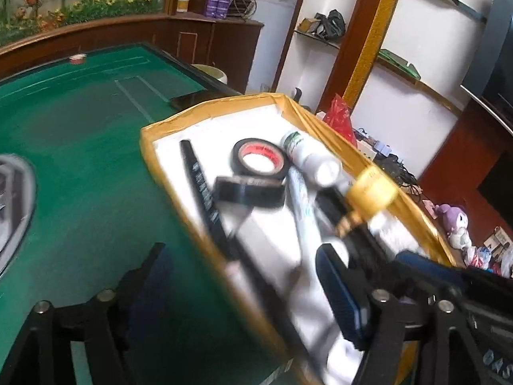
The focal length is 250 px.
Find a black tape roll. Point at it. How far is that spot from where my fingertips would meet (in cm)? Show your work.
Where the fingertips would meet: at (243, 243), depth ≈ 13.1 cm
Black tape roll: at (266, 193), depth ≈ 18.3 cm
Ahead = object depth − fingertip depth = 18.3 − 13.1 = 5.2 cm
Right of the fingertips ≈ 1.7 cm
Down from the fingertips ≈ -2.5 cm
Distance = √(ahead² + right² + down²) = √(5.2² + 1.7² + (-2.5)²) = 6.0 cm
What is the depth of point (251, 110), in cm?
28.2
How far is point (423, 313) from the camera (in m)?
0.06
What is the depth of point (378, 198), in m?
0.17
